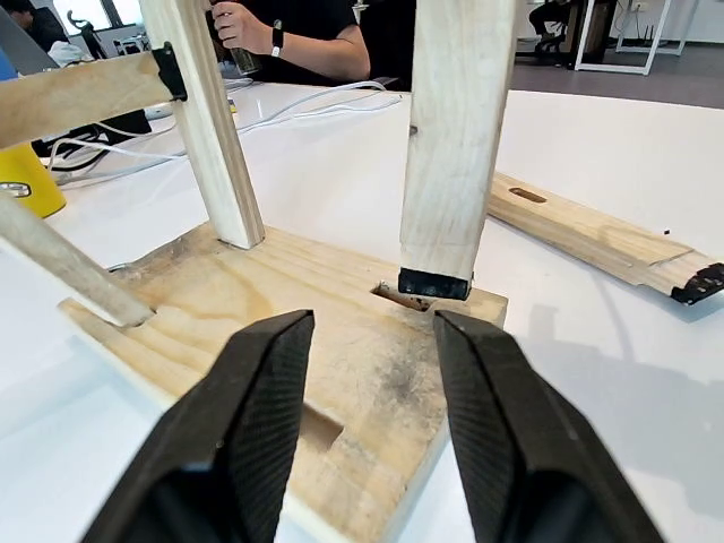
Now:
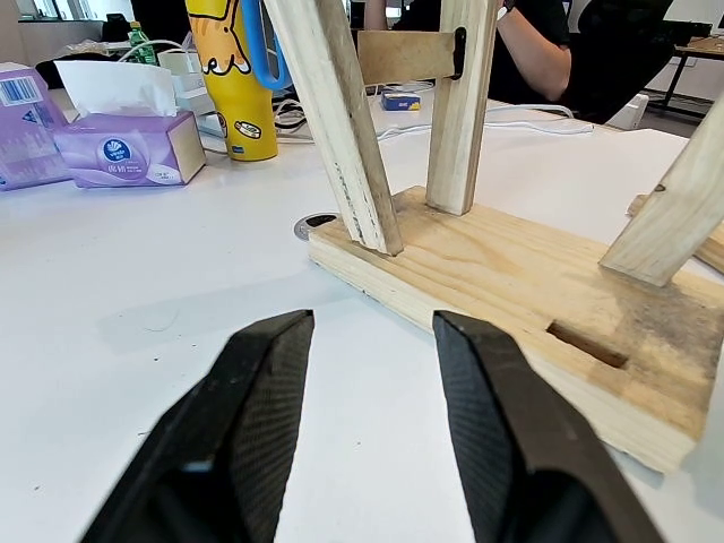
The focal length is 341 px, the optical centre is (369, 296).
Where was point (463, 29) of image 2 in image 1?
[167, 44]
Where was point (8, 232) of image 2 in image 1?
out of view
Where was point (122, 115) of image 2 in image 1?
out of view
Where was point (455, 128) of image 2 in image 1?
[207, 150]
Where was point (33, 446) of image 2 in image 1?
out of view
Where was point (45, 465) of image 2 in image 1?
out of view
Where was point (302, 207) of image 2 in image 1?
hidden
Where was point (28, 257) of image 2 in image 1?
out of view
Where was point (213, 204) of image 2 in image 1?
out of view
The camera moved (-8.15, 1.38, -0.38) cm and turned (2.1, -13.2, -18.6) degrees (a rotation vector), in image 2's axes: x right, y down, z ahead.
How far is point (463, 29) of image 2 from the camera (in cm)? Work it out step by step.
Match in image 1: (167, 44)
Lens distortion: small
With the camera's turn undone = (167, 44) rotated by (-2.1, 13.2, 18.6) degrees = (341, 46)
Parallax in x = 341 − 463 = -122 px
Pixels from centre = 341 − 369 = -28 px
Depth = (focal length × move right − pixels from centre × move ahead) / parallax = (341 × (-8.15) − (-28) × (-0.38)) / (-122) = (-2779.15 − 10.64) / (-122) = -2789.79 / (-122) = 22.9 cm
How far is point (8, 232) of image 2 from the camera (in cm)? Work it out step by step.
Match in image 1: out of view, so can't triangulate
Depth ≈ 31.2 cm
